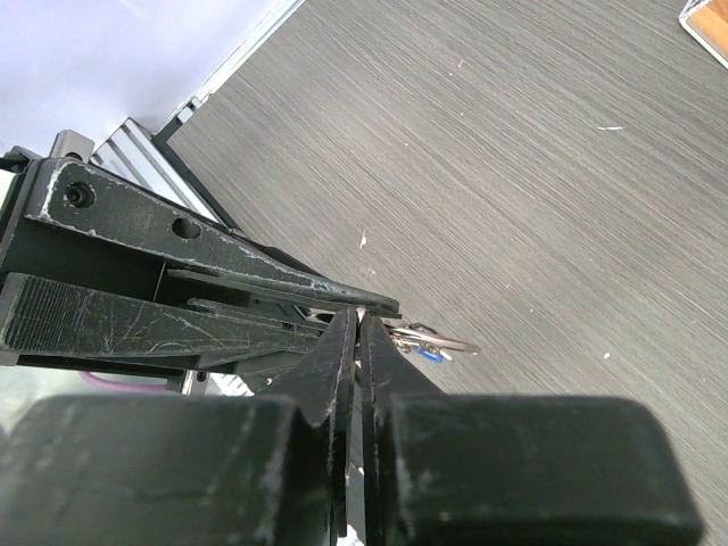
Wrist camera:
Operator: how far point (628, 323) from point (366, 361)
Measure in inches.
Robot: 16.3 inches.
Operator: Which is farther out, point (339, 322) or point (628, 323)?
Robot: Point (628, 323).
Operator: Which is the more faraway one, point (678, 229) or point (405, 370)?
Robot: Point (678, 229).
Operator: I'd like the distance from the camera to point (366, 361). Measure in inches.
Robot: 4.0 inches.
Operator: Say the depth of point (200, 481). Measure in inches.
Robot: 1.2 inches.
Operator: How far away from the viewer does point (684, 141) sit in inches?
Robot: 17.6 inches.
